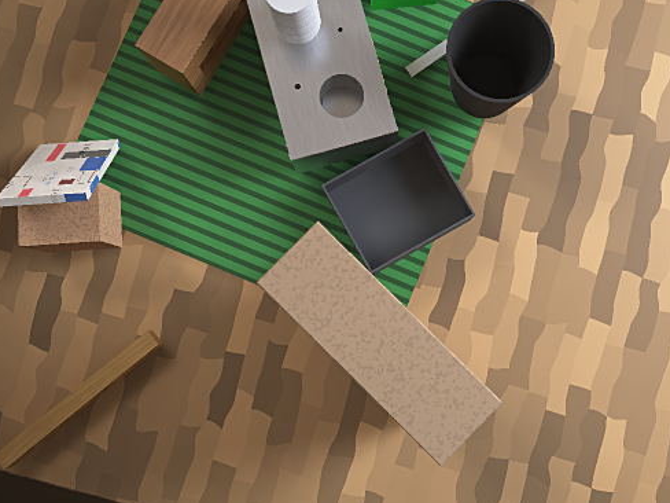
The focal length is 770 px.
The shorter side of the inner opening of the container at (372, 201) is 3.4 inches.
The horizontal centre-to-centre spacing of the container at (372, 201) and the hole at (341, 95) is 4.0 inches.
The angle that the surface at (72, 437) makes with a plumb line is 90 deg.
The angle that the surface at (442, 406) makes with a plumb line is 90 deg.
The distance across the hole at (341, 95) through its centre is 1.6 inches.
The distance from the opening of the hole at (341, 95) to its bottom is 1.4 inches.
